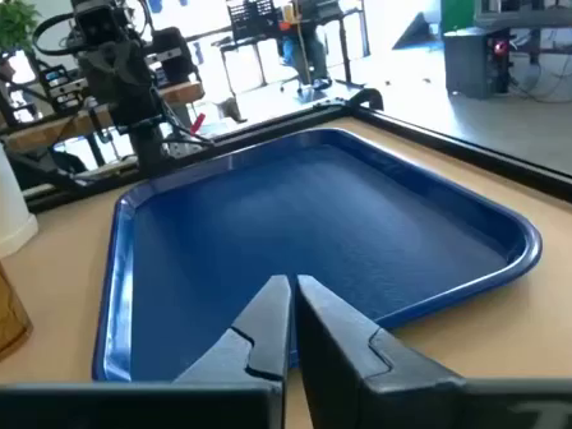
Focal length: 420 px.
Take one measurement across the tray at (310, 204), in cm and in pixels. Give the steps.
Physical size ≈ 36.0 cm
Edges: (104, 286), (484, 198)
Size in the image = √((484 - 104)² + (286 - 198)²) = 390 px
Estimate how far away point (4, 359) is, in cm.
37.5
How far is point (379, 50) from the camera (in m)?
4.692
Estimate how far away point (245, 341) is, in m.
0.071
